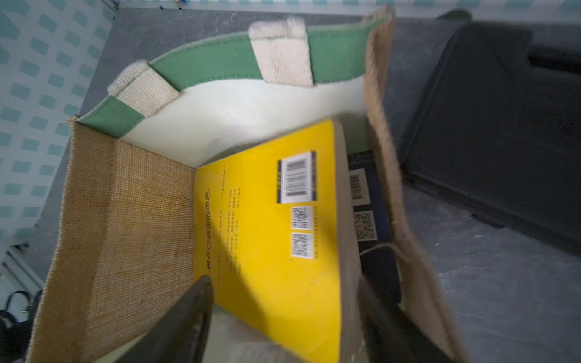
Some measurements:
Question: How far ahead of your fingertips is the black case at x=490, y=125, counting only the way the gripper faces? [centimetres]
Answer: 15.4 centimetres.

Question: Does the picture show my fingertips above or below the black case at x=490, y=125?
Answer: Below.

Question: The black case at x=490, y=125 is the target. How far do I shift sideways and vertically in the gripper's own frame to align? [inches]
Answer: Right: 8.5 inches; up: 1.4 inches.

